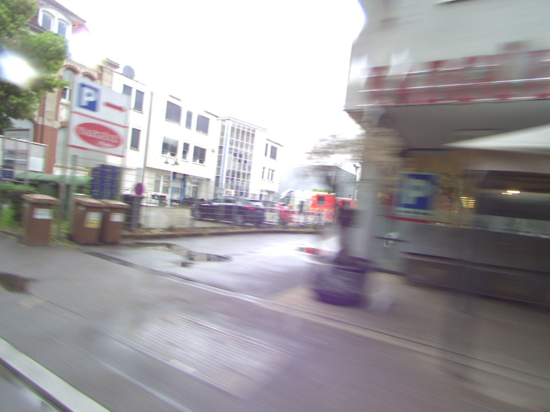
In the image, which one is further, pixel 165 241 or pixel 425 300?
pixel 165 241

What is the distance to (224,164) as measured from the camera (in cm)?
3677

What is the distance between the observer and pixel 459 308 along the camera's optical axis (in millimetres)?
5721

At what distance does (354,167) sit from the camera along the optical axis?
196 inches

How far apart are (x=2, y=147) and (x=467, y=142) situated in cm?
1216

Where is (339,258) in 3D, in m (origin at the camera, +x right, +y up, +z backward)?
(1.00, -0.80, -5.33)

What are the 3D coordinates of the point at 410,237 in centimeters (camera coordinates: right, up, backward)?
(309, -70, -784)

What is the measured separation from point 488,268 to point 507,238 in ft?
3.84

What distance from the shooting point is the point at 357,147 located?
5.11 m

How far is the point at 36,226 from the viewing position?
23.3 feet

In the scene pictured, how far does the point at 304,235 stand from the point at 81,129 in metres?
13.0

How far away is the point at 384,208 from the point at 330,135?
4.22 meters

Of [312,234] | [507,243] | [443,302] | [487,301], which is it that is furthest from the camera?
[312,234]

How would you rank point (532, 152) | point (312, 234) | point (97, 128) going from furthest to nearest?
point (312, 234)
point (97, 128)
point (532, 152)

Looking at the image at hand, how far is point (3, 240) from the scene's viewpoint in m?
7.33

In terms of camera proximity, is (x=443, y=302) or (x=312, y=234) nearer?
(x=443, y=302)

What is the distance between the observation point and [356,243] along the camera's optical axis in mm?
6084

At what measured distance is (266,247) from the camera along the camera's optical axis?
1145 centimetres

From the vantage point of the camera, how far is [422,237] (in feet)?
25.4

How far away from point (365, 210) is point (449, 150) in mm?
3313

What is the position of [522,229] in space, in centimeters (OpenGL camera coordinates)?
(516, -48, -726)

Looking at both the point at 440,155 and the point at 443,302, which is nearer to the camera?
the point at 443,302

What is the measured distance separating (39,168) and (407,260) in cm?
1272
